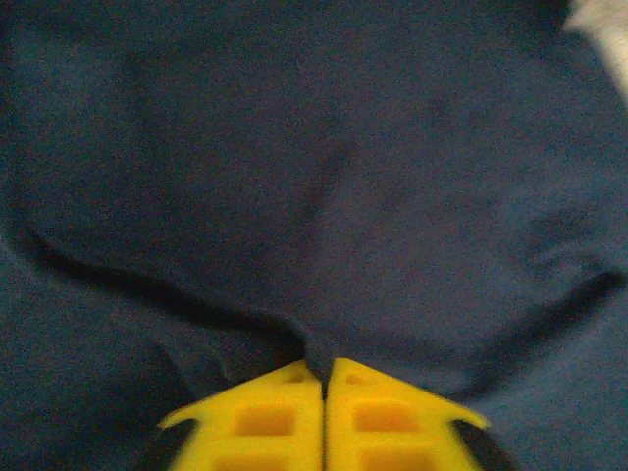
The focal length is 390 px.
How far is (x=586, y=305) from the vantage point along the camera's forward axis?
0.674 ft

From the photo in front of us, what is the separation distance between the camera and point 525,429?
20.6 cm

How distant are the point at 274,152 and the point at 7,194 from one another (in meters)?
0.09

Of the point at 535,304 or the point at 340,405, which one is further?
the point at 535,304

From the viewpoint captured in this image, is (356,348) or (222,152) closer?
(222,152)

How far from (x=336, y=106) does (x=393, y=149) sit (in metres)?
0.03

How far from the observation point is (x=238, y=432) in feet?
0.22

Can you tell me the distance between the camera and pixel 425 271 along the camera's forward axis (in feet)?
0.58

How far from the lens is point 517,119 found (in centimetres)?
18.3

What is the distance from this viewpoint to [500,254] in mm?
187

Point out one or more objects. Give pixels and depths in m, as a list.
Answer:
- navy cloth (314, 177): 0.157 m

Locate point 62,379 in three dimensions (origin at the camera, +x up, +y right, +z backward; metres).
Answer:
(-0.051, -0.092, -0.137)

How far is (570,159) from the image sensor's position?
0.632 feet

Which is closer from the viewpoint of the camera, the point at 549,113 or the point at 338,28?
the point at 338,28

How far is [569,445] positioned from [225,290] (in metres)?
0.22

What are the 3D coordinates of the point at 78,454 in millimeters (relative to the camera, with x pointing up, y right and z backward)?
(-81, -89, -140)

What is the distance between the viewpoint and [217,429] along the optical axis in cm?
6.1
